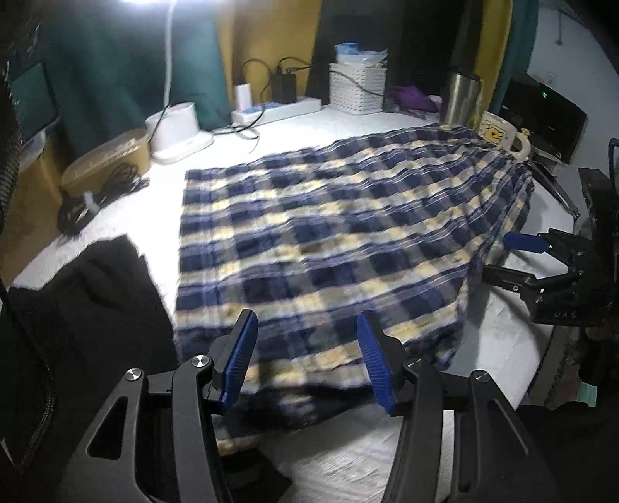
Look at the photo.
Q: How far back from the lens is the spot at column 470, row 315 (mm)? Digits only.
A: 158
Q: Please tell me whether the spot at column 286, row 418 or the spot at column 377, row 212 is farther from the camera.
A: spot at column 377, row 212
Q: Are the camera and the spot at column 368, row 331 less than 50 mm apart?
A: no
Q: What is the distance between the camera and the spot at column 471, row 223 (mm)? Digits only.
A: 203
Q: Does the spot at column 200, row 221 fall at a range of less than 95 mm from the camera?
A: no
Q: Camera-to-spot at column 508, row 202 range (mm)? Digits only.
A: 212
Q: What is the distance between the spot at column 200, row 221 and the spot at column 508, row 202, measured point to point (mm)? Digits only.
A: 351
